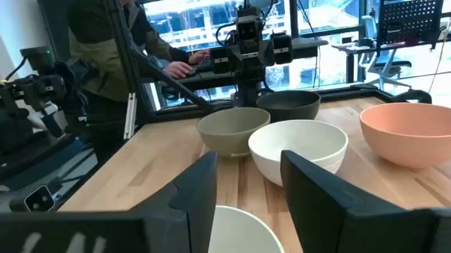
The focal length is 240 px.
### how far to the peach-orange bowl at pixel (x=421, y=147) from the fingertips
approx 13.8 inches

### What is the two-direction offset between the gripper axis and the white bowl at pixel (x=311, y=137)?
The in-plane displacement from the gripper axis to the white bowl at pixel (x=311, y=137) amounts to 5.3 inches to the right and 4.9 inches down.

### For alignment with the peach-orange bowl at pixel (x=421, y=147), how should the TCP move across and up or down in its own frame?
In the tool frame, pointing the fingers straight at the peach-orange bowl at pixel (x=421, y=147) calls for a shift of 10.3 inches to the right and 4.0 inches down.

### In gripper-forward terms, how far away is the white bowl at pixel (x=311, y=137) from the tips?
About 11.6 inches along the axis.

